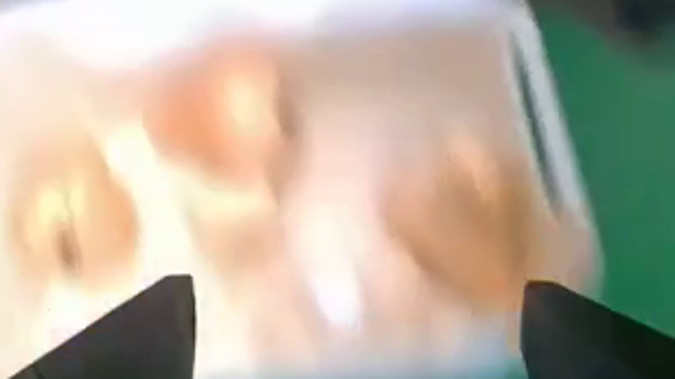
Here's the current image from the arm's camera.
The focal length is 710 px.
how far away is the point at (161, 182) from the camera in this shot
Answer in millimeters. About 237 mm
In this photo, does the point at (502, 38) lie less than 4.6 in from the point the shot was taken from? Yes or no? No
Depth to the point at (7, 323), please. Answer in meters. About 0.209 m
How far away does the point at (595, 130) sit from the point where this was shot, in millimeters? About 274 mm
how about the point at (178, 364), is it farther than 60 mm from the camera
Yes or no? Yes
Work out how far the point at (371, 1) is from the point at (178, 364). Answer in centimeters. About 16.1 cm
